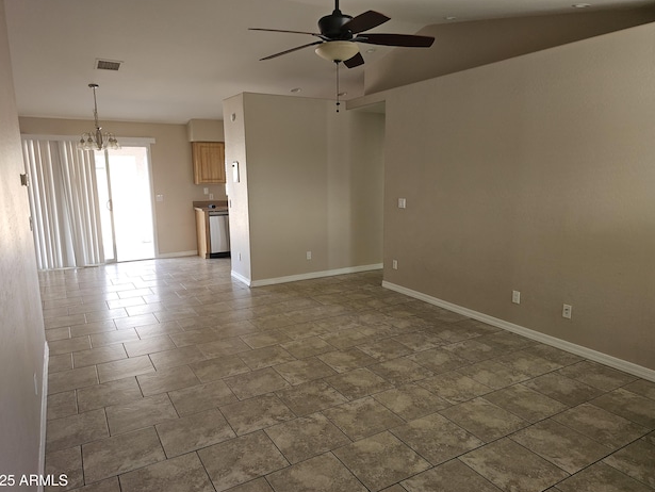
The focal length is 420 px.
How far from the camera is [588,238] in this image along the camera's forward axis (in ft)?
11.3

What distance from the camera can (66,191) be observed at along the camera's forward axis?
7615mm

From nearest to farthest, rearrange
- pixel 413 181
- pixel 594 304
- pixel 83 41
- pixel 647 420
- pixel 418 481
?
pixel 418 481, pixel 647 420, pixel 594 304, pixel 83 41, pixel 413 181

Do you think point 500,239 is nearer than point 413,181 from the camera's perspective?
Yes

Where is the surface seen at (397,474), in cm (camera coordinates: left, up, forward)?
(-36, -118, 218)

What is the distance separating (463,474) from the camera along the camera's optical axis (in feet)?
7.14

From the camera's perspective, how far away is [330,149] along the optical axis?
6.37 metres

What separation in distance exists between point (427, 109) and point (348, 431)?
370 centimetres

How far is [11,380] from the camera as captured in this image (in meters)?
1.54

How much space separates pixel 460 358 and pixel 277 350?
5.20 ft

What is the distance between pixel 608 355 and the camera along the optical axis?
11.2 feet

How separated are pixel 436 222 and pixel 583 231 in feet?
5.49

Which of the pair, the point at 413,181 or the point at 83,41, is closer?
the point at 83,41

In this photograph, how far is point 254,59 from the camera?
201 inches

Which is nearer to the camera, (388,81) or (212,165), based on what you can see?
(388,81)

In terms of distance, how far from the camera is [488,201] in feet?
14.0

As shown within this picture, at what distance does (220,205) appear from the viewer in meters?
9.03

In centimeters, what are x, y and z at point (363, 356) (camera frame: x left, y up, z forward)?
(-31, -95, 362)

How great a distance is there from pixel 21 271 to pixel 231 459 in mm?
1551

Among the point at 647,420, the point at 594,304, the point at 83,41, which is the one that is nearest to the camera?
the point at 647,420

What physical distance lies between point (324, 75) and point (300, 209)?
6.44 feet

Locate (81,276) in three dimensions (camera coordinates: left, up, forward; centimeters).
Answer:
(413, -51, 702)

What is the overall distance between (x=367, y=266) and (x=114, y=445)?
5.04m
